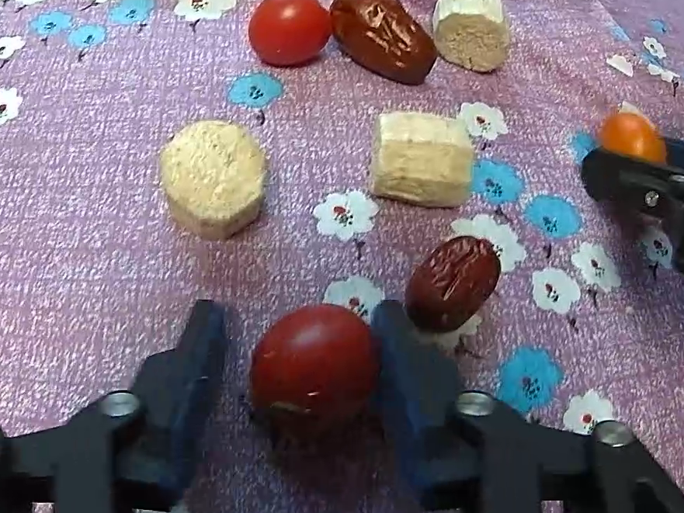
Judging by the image, how wide do you think the dark red tomato at <291, 25> is in centimeters? A rough figure will do. Answer: 3
For my depth test, please say which of the floral cloth at <41, 71> and the dried red date at <460, 275> is the farther object. Answer: floral cloth
If you measured straight from the dark red tomato at <291, 25> to the floral cloth at <41, 71> with a ruler, what would you get in centimeters? A rough figure will do. Answer: 11
depth of the dark red tomato at <291, 25>
(in centimeters) A rough figure will do. Answer: 17
